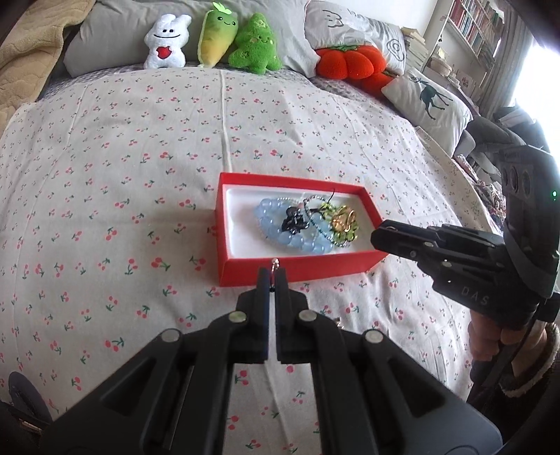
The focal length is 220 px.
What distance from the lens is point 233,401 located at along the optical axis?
0.413 feet

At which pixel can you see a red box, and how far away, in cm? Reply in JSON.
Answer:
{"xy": [300, 270], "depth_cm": 18.7}

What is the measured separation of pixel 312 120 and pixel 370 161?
14.8 cm

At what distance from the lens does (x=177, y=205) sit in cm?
22.0

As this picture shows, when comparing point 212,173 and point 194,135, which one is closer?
point 212,173

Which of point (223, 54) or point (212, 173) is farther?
point (223, 54)

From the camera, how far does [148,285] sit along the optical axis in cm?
16.2

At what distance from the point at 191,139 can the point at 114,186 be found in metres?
0.129

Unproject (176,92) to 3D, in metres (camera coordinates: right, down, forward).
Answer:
(-0.172, -0.234, 0.317)

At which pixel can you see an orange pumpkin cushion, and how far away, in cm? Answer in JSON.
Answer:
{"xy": [346, 63], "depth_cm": 63.3}

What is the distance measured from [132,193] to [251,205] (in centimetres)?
14.2

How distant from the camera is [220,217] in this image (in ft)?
0.612

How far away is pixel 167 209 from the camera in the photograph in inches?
8.37

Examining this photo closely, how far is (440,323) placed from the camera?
21.0 cm

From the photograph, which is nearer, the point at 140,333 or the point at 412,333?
the point at 140,333

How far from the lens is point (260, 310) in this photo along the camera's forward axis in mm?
83

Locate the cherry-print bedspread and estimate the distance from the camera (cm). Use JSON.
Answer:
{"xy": [104, 195], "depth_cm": 19.9}

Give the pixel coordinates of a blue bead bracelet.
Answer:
[280, 228]

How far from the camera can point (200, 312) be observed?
166 mm

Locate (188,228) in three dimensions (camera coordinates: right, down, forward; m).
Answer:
(-0.083, 0.008, 0.209)

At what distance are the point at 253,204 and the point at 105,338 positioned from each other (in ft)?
0.624
